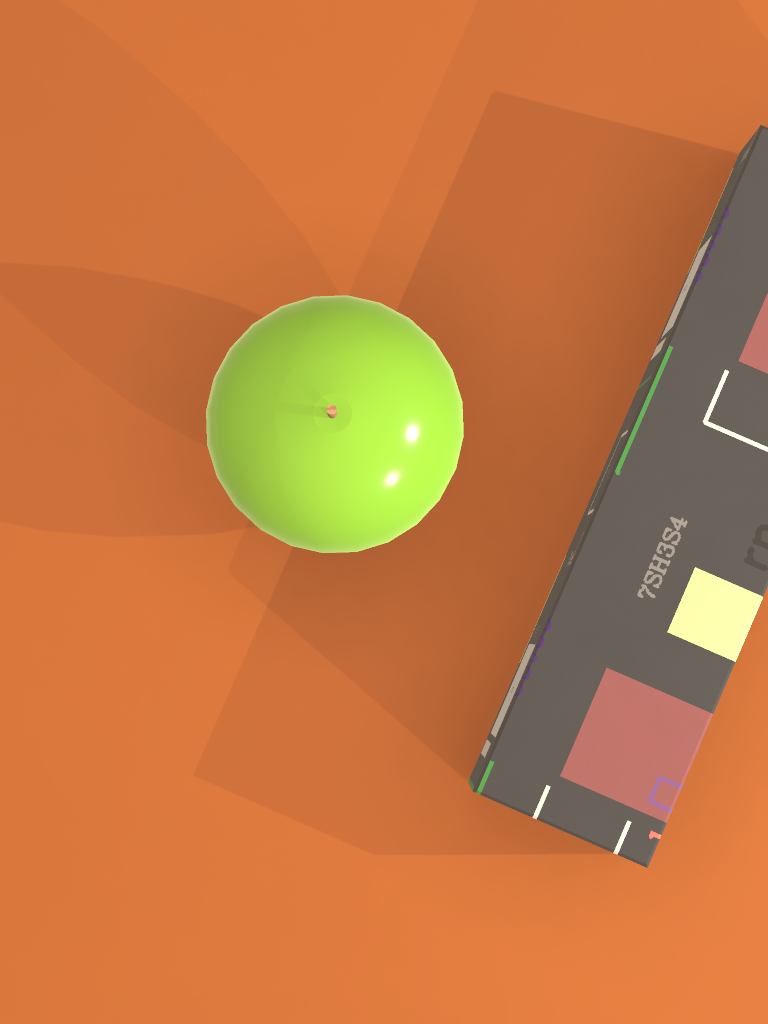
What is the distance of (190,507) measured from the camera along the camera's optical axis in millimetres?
607

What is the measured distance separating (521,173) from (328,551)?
12.4 cm

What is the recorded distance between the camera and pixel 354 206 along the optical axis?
2.007 ft

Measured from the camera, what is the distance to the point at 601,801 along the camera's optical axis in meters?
0.567

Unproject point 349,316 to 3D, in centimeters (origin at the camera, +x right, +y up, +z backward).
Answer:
(-0.9, 5.0, -55.8)

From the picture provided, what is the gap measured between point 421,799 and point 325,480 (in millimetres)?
106

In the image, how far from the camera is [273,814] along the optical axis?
0.603m

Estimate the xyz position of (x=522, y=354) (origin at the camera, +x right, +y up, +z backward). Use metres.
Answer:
(0.038, 0.044, -0.609)

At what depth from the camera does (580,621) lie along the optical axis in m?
0.569

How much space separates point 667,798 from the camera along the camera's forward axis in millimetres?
567

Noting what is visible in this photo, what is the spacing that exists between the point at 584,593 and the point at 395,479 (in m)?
0.060

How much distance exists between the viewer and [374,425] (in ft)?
1.795

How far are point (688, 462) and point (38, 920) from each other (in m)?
0.216

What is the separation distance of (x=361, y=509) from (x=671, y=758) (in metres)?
0.104

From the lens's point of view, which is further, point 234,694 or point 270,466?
point 234,694

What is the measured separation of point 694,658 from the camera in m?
0.569

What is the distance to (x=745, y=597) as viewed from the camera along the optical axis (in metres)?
0.570

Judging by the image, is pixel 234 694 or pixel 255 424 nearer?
pixel 255 424

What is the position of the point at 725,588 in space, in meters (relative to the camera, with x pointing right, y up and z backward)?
(0.089, -0.020, -0.570)

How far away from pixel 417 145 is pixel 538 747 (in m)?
0.172
